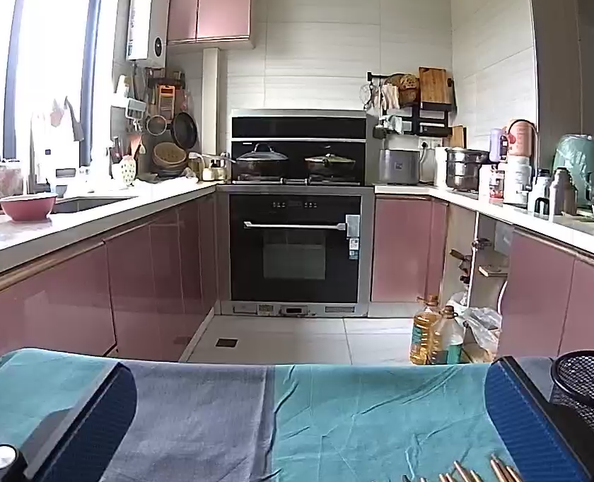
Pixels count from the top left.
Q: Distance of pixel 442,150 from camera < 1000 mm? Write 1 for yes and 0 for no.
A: 0
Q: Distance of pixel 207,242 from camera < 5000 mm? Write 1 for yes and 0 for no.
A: 1
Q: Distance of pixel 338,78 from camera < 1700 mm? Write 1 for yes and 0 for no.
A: 0
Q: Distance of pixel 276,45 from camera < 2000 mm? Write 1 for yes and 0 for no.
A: 0
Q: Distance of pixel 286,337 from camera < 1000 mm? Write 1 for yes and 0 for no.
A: 0
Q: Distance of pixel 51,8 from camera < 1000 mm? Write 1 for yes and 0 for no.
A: 0
